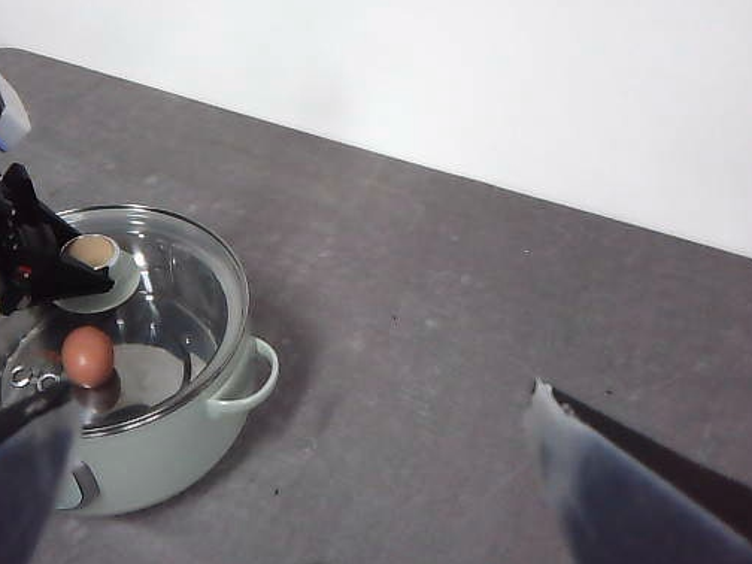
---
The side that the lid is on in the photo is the left.
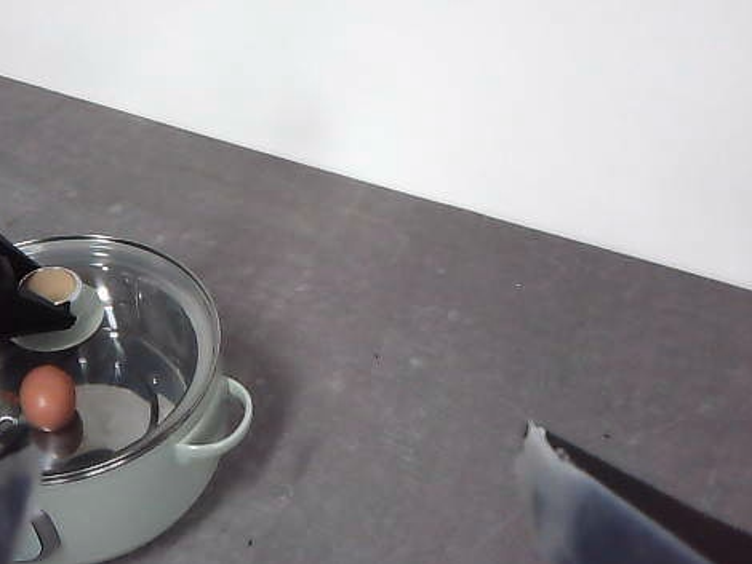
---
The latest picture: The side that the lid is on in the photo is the left.
